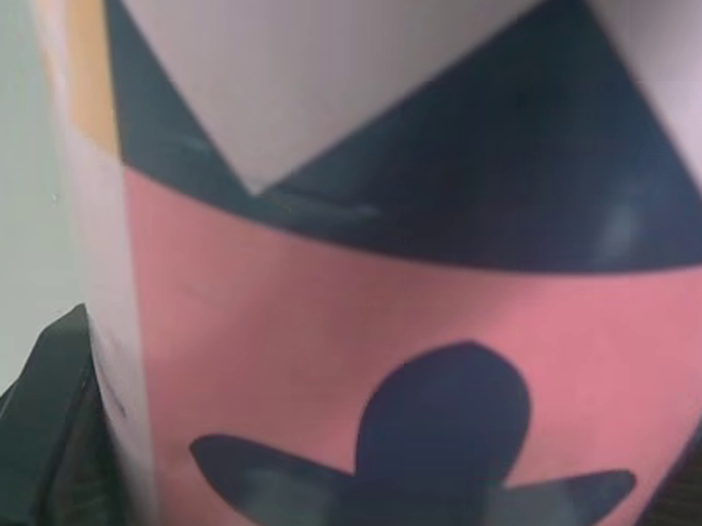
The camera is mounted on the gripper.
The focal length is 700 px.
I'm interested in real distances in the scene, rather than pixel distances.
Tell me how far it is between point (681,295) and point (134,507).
5.1 centimeters
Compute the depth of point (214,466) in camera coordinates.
5.5 centimeters
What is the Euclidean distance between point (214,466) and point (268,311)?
1.4 centimeters
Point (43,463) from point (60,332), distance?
1.5 centimeters
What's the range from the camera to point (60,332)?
6.8 centimeters
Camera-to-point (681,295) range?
5.4 centimeters
